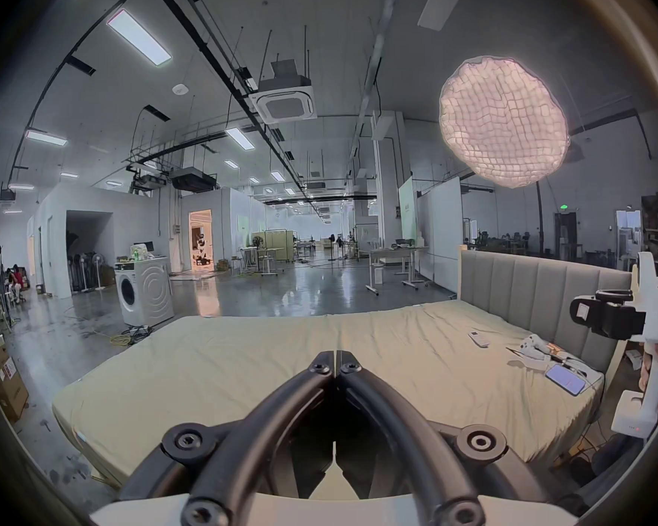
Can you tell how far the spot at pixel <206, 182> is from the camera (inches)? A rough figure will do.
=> About 249 in
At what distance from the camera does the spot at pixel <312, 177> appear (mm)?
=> About 8333 mm
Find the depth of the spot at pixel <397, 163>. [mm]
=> About 6075 mm
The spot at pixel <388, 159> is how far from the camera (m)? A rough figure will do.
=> About 6.07 m
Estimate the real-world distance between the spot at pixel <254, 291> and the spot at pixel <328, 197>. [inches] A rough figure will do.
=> About 188 in
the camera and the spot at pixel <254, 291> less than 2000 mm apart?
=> No
